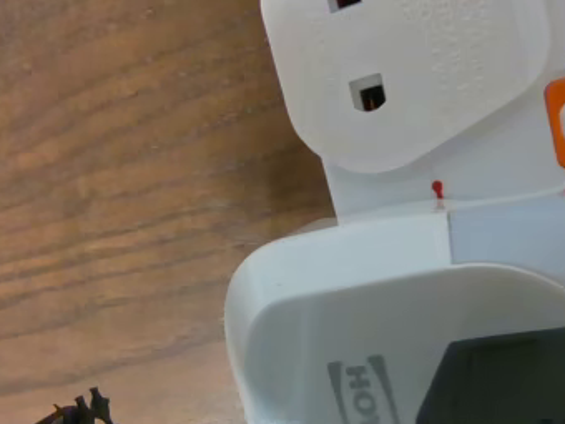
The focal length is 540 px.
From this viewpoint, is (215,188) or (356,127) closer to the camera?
(356,127)

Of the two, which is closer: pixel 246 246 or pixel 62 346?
pixel 246 246

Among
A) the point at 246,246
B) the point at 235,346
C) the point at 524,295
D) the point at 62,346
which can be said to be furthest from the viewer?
the point at 62,346

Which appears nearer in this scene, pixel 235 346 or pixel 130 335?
pixel 235 346

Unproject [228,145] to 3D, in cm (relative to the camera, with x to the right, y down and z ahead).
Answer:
(-1.3, -1.7, 14.2)

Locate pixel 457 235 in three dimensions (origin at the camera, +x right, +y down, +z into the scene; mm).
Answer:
(24, 3, 70)

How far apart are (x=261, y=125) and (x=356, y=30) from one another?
0.046 m

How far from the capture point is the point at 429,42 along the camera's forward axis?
0.303 feet

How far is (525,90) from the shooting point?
8.8cm

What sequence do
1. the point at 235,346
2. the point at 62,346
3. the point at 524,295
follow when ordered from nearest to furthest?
the point at 524,295 < the point at 235,346 < the point at 62,346

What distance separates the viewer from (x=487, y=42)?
89 mm

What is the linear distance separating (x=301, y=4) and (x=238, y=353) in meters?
0.063

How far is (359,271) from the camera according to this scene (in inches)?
2.89

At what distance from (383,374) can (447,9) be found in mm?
61

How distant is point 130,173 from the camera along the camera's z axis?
6.04 inches

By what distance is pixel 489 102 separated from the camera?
0.090 m

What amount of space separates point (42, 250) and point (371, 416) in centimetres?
12.7

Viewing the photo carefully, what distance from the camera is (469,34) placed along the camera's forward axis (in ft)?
0.294

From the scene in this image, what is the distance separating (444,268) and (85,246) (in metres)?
0.123

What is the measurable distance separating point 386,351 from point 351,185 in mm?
40

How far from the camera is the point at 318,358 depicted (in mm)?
77

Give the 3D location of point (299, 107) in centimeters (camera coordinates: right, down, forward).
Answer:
(0.4, -1.9, 10.2)

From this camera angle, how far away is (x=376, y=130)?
0.098 metres
